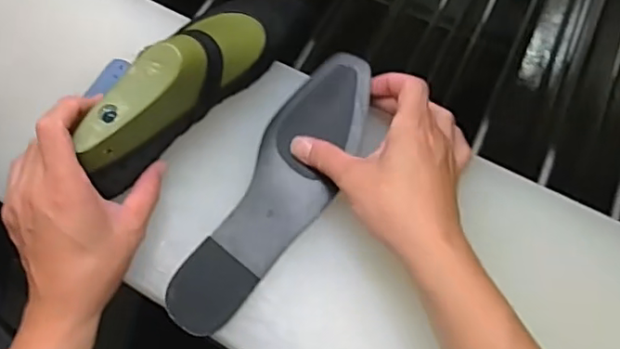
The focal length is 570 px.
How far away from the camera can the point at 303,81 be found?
0.514m

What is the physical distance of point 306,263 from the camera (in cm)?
46.8

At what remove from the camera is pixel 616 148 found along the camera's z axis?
0.892m

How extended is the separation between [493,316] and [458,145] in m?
0.155

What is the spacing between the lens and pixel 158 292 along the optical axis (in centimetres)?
43.6

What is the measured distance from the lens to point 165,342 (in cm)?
60.3

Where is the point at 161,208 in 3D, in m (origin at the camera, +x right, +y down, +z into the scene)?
(-0.123, 0.028, 0.461)

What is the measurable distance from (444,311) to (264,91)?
0.232 meters

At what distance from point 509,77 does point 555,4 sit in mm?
164

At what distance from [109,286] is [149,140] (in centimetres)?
11.2

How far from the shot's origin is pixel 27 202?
1.234ft

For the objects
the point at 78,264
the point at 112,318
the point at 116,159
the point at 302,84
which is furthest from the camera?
the point at 112,318

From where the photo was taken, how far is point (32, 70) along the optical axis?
53.2 cm

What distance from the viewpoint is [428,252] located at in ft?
1.316

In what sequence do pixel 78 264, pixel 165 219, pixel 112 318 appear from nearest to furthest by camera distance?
pixel 78 264 → pixel 165 219 → pixel 112 318

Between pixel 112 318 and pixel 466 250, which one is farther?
pixel 112 318

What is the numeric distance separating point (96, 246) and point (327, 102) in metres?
0.231

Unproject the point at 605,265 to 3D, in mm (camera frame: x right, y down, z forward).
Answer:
(208, 62, 476)

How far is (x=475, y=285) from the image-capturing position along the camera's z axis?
39.6 cm

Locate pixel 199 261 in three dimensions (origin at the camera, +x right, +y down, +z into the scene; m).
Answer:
(-0.089, 0.067, 0.447)

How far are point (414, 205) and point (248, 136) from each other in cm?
15.9

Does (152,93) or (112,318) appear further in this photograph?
(112,318)

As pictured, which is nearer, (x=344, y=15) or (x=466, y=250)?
(x=466, y=250)
